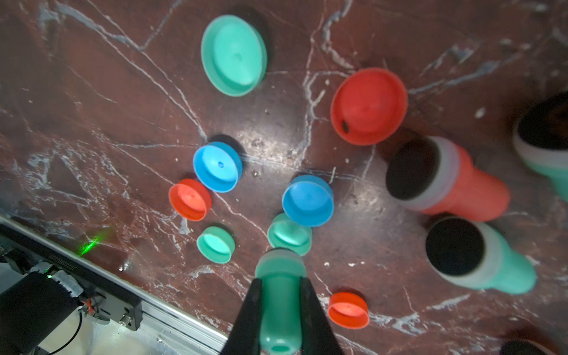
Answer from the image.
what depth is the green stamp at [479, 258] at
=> around 7.4 cm
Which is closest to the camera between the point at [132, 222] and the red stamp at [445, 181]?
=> the red stamp at [445, 181]
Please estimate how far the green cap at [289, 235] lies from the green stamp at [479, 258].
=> around 8.4 cm
